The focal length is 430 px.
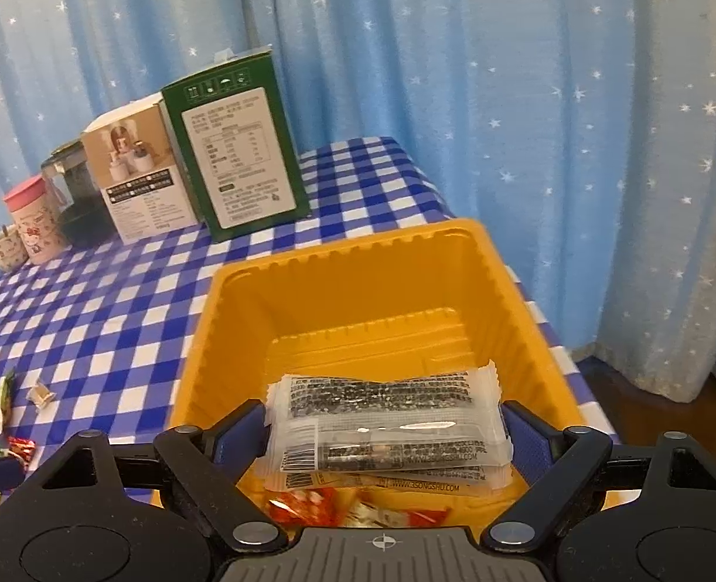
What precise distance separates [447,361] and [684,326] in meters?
0.886

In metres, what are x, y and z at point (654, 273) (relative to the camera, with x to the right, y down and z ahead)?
(0.659, -0.044, 0.818)

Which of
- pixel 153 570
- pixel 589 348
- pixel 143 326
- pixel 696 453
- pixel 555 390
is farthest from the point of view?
pixel 589 348

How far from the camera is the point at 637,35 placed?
56.8 cm

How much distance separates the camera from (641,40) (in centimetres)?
56.7

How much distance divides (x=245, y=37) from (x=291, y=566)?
78.4cm

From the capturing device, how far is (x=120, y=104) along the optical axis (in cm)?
75.7

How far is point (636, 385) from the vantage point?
1.018 m

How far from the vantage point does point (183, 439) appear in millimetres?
86

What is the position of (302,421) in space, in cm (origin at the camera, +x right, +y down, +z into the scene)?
(-1.7, 3.8, 12.5)

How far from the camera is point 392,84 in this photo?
720mm

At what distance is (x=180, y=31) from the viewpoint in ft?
1.946

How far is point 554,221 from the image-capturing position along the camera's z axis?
0.821m

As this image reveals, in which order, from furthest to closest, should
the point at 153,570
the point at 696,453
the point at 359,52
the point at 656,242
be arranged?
the point at 656,242 > the point at 359,52 > the point at 696,453 > the point at 153,570

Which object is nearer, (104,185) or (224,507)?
(224,507)

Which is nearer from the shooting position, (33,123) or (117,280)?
(117,280)

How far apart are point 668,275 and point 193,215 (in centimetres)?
94.0

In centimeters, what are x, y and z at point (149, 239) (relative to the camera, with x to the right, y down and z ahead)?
(-30.1, -7.5, 57.8)

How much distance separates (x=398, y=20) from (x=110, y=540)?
773 mm

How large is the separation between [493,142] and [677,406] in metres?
0.893

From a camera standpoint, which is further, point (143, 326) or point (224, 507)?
point (143, 326)

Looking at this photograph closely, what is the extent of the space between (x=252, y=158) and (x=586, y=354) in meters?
1.039

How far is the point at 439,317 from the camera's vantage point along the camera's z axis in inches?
13.51
